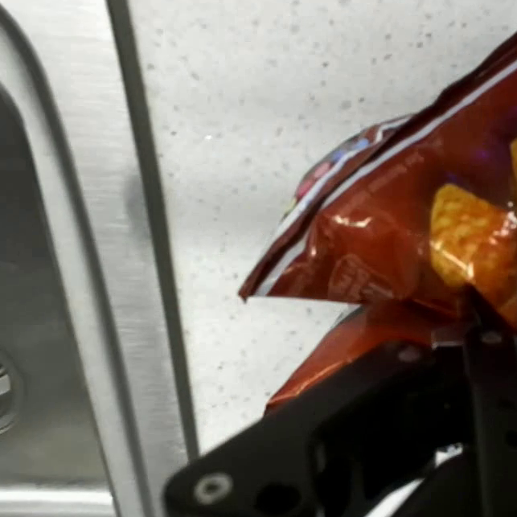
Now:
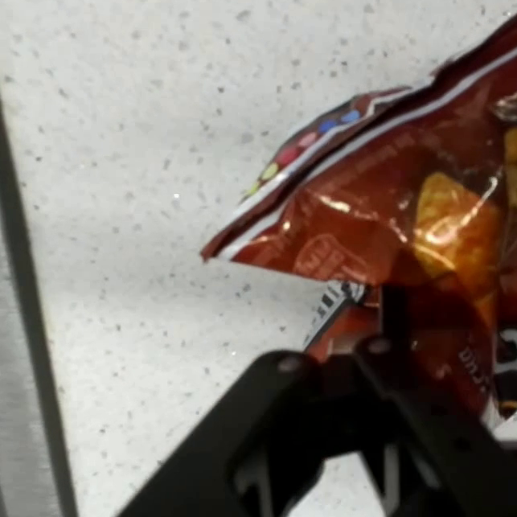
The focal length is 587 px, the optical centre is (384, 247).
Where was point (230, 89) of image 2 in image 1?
[332, 64]
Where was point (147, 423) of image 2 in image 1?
[258, 359]
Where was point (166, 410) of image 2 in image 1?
[274, 347]
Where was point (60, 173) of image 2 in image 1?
[191, 144]
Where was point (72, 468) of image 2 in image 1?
[195, 401]
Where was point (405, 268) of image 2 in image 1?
moved
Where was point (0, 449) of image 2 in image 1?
[137, 386]
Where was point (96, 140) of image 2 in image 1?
[221, 114]
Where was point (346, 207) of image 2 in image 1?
moved
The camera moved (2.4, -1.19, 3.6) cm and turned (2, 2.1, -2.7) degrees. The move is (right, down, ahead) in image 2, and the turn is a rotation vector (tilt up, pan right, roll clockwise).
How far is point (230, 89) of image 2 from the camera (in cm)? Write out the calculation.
Same point in image 1: (332, 64)
Lens distortion: small
Without the rotation = (332, 64) rotated by (-2, -2.1, 2.7) degrees = (319, 83)
Disparity in x = 319 - 230 = 89 px
Pixels from centre = 319 - 384 = -65 px
Depth = (focal length * move right - pixels from centre * move ahead) / disparity = (587 * 2.4 - (-65) * 3.6) / 89 = (1408.8 - (-234)) / 89 = 1642.8 / 89 = 18.5 cm
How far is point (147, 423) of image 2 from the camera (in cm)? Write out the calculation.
Same point in image 1: (258, 359)
Lens distortion: small
Without the rotation = (258, 359) rotated by (-2, -2.1, 2.7) degrees = (229, 375)
Disparity in x = 229 - 147 = 82 px
Pixels from centre = 229 - 384 = -155 px
Depth = (focal length * move right - pixels from centre * move ahead) / disparity = (587 * 2.4 - (-155) * 3.6) / 82 = (1408.8 - (-558)) / 82 = 1966.8 / 82 = 24.0 cm
